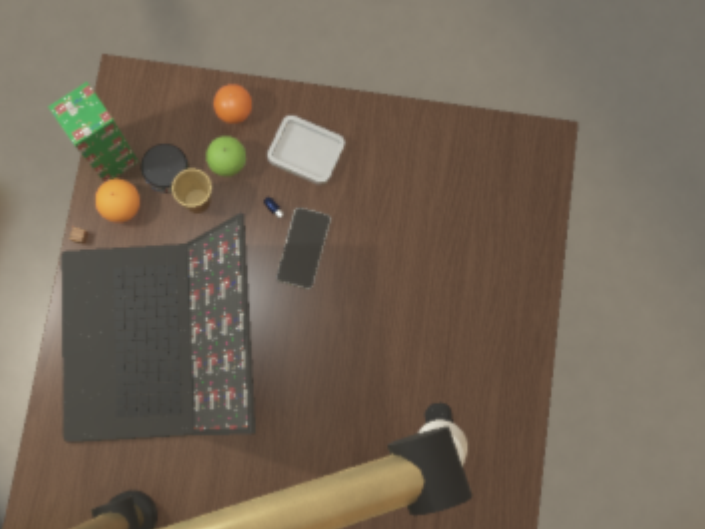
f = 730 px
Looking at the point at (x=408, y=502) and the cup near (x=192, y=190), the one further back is the cup near (x=192, y=190).
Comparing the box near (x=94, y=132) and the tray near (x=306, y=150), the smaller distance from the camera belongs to the box.
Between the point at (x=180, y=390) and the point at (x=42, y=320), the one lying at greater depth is the point at (x=42, y=320).
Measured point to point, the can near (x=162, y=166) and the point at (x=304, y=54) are 114 cm apart.
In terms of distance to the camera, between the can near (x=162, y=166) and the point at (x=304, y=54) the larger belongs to the point at (x=304, y=54).
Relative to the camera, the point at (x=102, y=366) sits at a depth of 123 cm.
